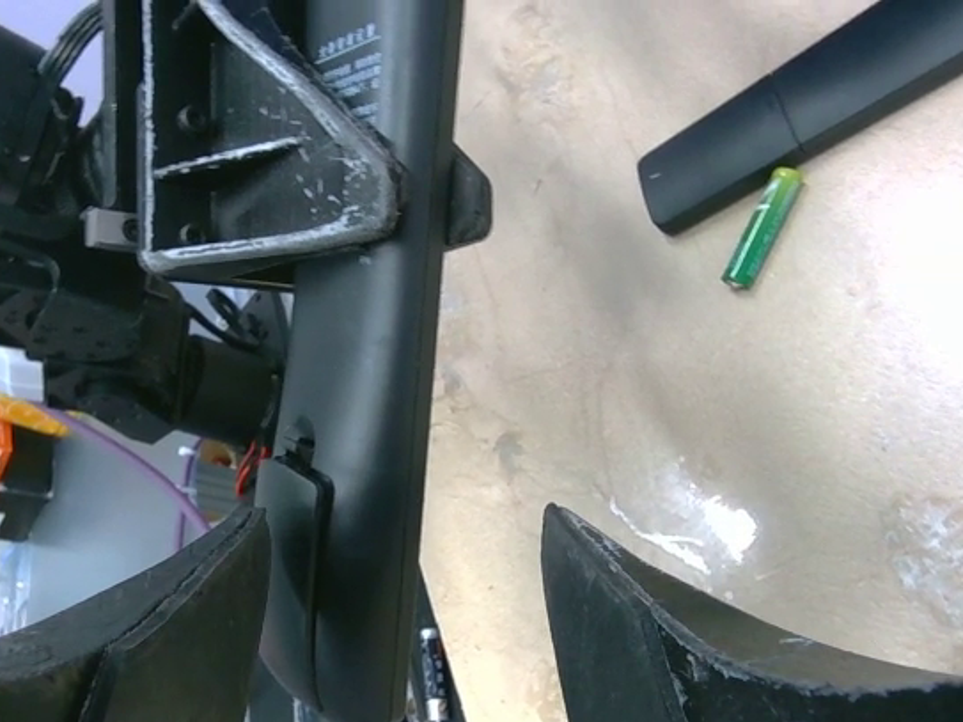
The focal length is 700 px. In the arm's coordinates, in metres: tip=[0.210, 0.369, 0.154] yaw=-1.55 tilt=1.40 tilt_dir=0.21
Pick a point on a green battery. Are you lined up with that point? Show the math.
Green battery: pixel (782, 187)
Going straight down, the gripper lands at: (403, 520)
Gap right in the image ≈ 0.063 m
Gap up in the image ≈ 0.135 m
Image right, in the arm's axes = (cos(yaw), sin(yaw)) = (cos(-1.55), sin(-1.55)) = (0.021, -1.000)
Image up, in the arm's axes = (-sin(yaw), cos(yaw)) = (1.000, 0.021)
Move = gap right × image right + gap up × image up = 0.063 × (0.021, -1.000) + 0.135 × (1.000, 0.021) = (0.136, -0.060) m
New position = tip + move = (0.210, 0.369) + (0.136, -0.060) = (0.346, 0.309) m
Length of the move = √(0.136² + (-0.060)²) = 0.149 m
Lined up (within 0.02 m)? 0.149 ≥ 0.02, so no
